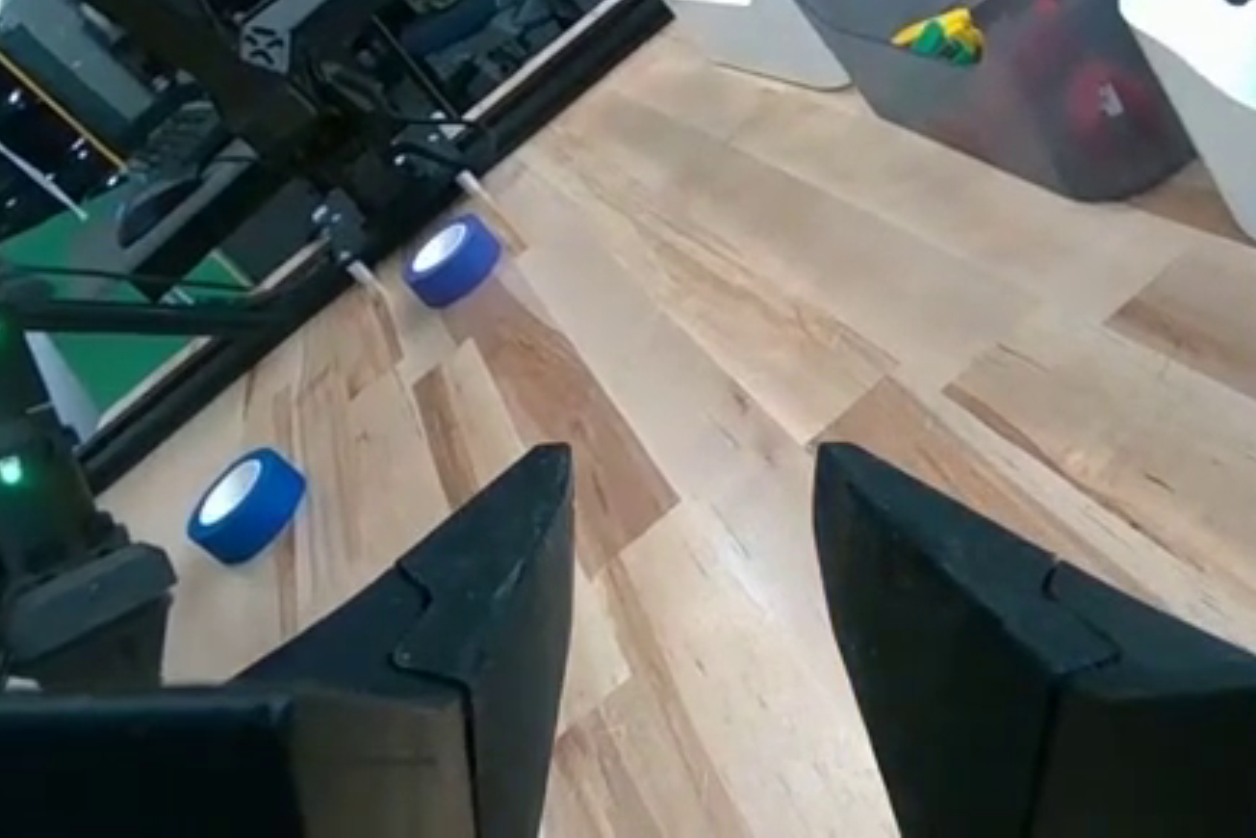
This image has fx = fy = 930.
If the centre marker had to be moved to sit on the blue tape roll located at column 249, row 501, should the marker go left or right?
left

Pushing it away from the image centre, which direction does the blue tape roll go: left or right?
left

